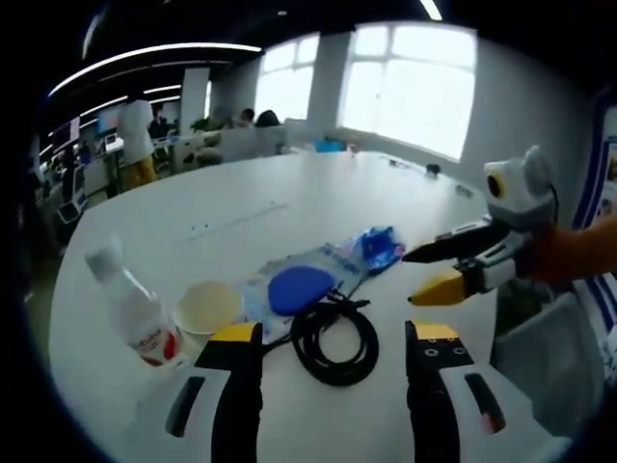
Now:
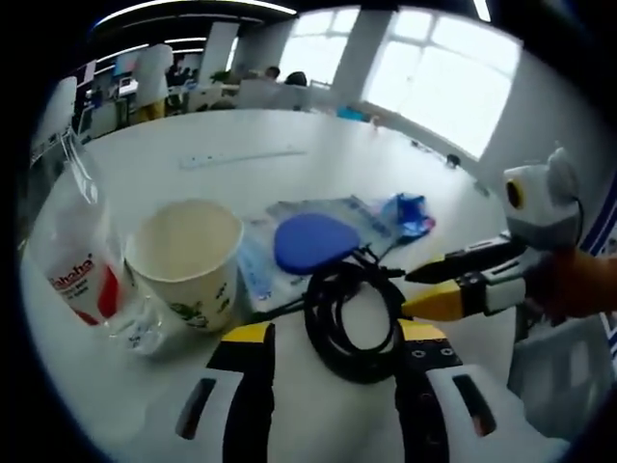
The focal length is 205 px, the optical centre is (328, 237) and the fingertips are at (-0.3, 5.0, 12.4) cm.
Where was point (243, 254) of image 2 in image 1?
[247, 307]
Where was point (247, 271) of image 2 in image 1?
[251, 318]
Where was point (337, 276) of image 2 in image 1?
[315, 313]
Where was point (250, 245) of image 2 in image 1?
[250, 299]
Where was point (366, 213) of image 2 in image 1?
[339, 257]
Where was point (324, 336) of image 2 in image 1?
[311, 357]
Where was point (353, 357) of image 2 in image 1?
[329, 368]
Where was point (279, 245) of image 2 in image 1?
[272, 296]
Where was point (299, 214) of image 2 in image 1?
[285, 269]
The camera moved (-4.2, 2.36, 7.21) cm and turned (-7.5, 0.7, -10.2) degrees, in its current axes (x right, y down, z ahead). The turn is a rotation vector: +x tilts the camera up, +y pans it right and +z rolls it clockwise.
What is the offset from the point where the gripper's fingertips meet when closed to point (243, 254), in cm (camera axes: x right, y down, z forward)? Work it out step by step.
Same point in image 1: (247, 307)
Lens distortion: too large to triangulate
Depth ≈ 17.3 cm
Right of the camera ≈ -7.7 cm
Down from the camera ≈ 1.5 cm
From the fingertips = (right, down, depth) - fingertips = (-7.7, 1.5, 17.3) - (-0.3, 5.0, 12.4) = (-7.4, -3.5, 4.9) cm
If I closed now, would that point be between the fingertips? no
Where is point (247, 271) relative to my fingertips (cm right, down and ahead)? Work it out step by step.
Same point in image 1: (251, 318)
Lens distortion: too large to triangulate
Depth ≈ 16.1 cm
Right of the camera ≈ -6.8 cm
Down from the camera ≈ 2.8 cm
From the fingertips = (right, down, depth) - fingertips = (-6.8, 2.8, 16.1) - (-0.3, 5.0, 12.4) = (-6.5, -2.2, 3.7) cm
If I closed now, would that point be between the fingertips? no
